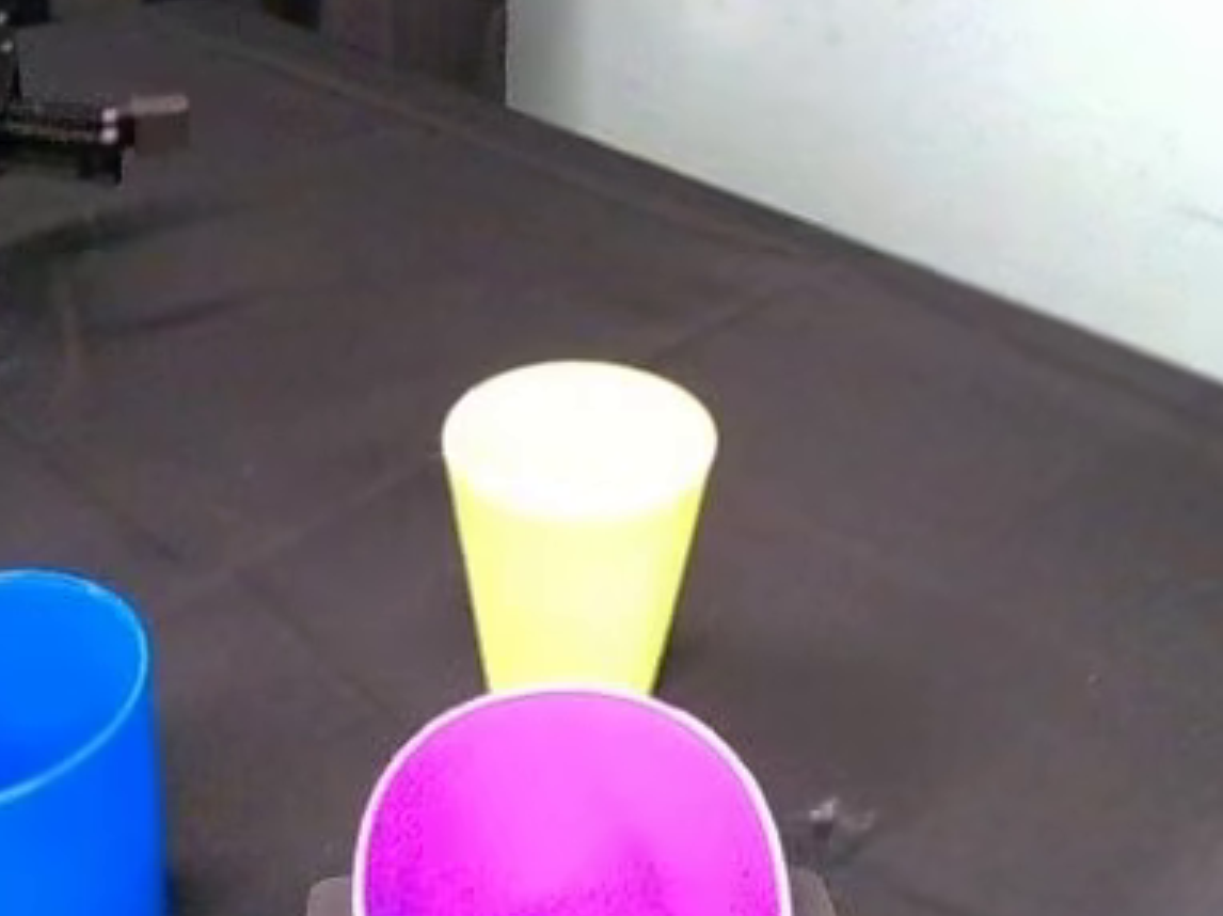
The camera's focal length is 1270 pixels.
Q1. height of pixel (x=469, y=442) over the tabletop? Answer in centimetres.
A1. about 8.3 centimeters

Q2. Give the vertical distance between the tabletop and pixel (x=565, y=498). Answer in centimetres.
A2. about 8.2 centimeters

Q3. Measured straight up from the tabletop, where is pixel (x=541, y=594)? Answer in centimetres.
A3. about 5.5 centimeters

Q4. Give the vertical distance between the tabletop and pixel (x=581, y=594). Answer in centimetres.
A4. about 5.7 centimeters

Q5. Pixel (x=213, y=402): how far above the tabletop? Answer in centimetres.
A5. about 0.0 centimeters

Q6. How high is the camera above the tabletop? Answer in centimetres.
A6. about 24.6 centimeters

